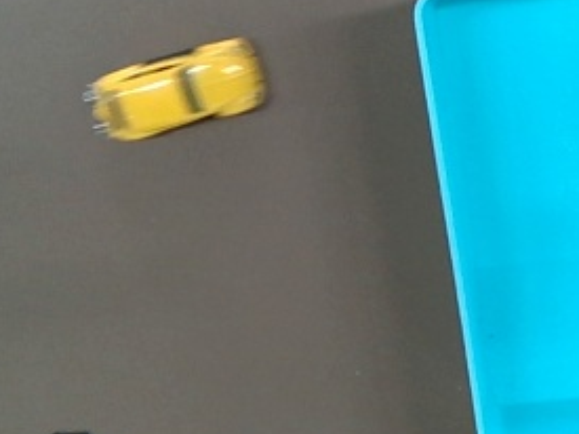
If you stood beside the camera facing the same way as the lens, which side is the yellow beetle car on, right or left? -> Left.
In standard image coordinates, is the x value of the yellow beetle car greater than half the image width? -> No.
